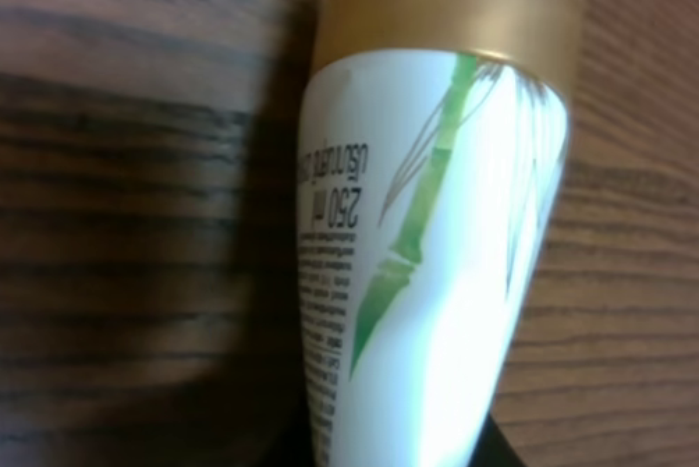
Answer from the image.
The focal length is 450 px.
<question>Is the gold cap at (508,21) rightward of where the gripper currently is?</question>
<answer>Yep</answer>
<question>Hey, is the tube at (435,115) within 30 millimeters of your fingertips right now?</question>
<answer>Nope</answer>
